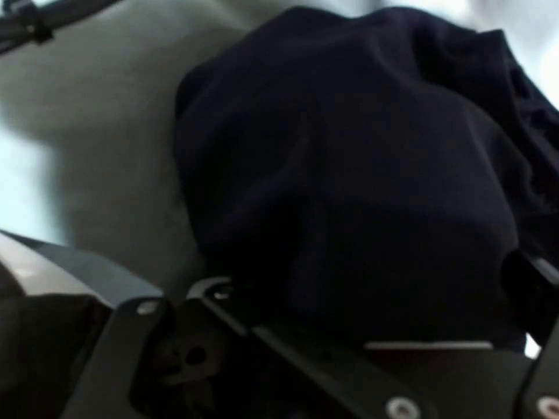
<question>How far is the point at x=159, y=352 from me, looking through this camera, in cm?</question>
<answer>9.9 cm.</answer>
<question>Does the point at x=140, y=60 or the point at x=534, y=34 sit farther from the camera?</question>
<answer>The point at x=534, y=34.</answer>
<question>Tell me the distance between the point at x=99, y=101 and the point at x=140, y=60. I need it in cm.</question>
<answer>2.4 cm.</answer>
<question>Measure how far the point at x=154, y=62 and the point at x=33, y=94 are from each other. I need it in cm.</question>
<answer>4.7 cm.</answer>
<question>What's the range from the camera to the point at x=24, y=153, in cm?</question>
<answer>16.8 cm.</answer>
